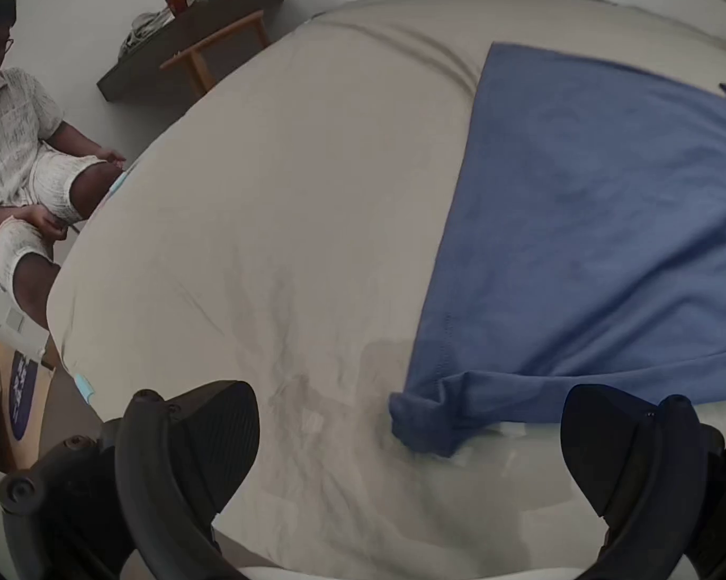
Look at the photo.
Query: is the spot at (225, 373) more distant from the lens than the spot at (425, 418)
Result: Yep.
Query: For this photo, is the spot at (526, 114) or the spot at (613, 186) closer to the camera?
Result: The spot at (613, 186).
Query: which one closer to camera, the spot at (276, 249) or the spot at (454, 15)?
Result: The spot at (276, 249).
